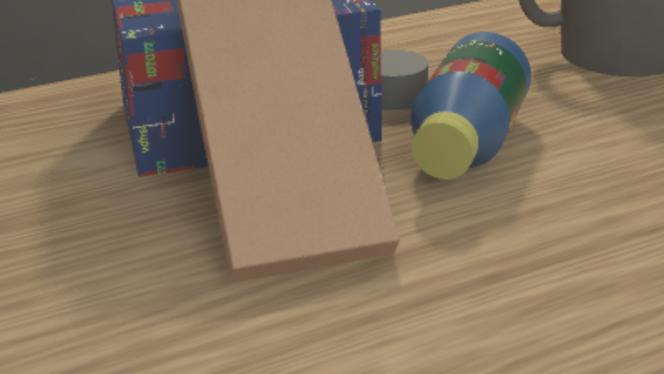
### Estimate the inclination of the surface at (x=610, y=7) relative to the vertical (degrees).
2

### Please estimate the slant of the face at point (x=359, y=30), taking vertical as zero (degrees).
0

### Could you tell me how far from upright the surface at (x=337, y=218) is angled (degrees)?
55

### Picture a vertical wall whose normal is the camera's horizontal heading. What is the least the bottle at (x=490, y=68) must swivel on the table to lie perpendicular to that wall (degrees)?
21

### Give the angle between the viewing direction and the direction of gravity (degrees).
61

